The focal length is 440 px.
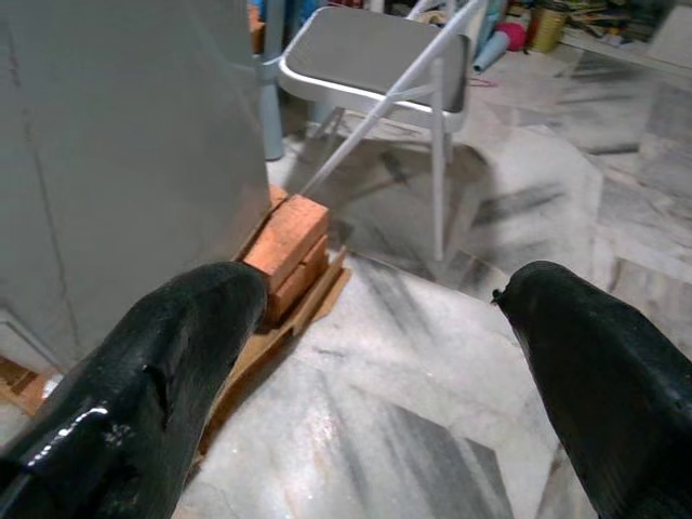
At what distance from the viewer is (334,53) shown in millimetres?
851

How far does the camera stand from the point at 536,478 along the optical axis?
752 mm

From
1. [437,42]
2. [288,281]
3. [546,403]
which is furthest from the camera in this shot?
[288,281]

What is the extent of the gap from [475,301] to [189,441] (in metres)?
0.94

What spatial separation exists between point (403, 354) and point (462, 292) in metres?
0.21

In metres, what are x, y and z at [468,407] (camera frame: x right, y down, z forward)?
(0.230, 0.281, 0.819)

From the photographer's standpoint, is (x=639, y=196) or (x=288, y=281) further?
(x=639, y=196)

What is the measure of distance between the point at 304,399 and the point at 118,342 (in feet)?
2.58

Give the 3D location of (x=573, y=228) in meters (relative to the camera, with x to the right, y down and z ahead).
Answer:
(0.588, -0.070, 1.131)

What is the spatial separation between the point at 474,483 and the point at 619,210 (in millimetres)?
858

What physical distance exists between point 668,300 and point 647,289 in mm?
47

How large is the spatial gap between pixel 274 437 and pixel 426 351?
331 millimetres

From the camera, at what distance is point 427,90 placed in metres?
0.72

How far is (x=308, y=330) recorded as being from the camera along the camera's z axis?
0.90 meters

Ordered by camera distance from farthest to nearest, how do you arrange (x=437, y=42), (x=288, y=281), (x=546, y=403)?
(x=288, y=281) → (x=437, y=42) → (x=546, y=403)

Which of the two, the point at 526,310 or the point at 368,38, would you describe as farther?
the point at 368,38

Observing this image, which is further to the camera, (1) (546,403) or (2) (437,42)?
(2) (437,42)

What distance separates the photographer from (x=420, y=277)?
0.99 metres

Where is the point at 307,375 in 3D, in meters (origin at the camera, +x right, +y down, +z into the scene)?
(-0.070, 0.227, 0.837)

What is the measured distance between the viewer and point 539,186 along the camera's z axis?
123.4 centimetres

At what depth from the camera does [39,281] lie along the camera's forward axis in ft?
1.30

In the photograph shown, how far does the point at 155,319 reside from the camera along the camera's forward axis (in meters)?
0.07

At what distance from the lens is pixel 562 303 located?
81mm
